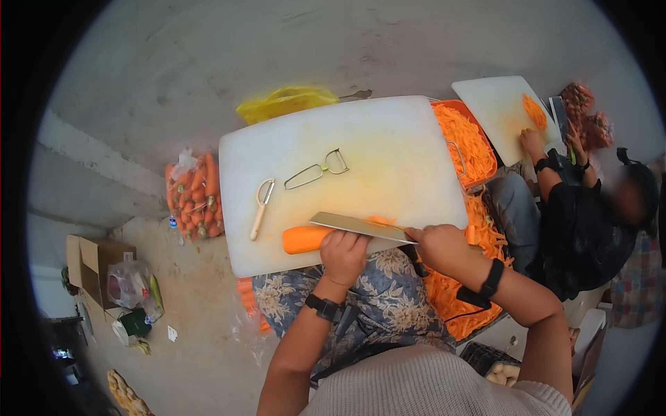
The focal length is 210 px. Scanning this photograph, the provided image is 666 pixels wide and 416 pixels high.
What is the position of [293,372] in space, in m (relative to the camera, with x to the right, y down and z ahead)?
(-0.100, 0.260, 0.284)

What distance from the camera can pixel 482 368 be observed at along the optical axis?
0.596 meters

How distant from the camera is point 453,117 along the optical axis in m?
0.563

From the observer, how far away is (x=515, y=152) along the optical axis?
1.803 feet

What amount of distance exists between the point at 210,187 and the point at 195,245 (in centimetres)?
37.3

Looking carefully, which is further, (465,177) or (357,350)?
(465,177)

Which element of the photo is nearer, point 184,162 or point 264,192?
point 264,192

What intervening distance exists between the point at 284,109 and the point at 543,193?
2.923ft

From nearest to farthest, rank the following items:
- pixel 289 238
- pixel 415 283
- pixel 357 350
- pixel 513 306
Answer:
pixel 513 306
pixel 289 238
pixel 357 350
pixel 415 283

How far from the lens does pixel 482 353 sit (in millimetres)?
684

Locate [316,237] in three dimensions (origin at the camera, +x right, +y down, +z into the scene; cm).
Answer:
(-6.6, 3.3, 39.0)

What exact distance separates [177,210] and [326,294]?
70.8 cm

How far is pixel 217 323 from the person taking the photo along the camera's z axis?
0.777 metres

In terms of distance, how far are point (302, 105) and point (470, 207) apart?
26.47 inches

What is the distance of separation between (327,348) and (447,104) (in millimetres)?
823

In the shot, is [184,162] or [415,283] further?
[184,162]

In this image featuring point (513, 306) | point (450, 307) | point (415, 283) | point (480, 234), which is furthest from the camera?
point (480, 234)

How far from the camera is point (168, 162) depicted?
0.609 m

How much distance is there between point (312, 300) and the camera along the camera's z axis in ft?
1.214

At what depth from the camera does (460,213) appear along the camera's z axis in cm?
44.4

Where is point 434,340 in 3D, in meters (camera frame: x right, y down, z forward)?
(0.195, 0.286, 0.421)

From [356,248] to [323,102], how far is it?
19.87 inches

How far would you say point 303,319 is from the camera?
345 mm
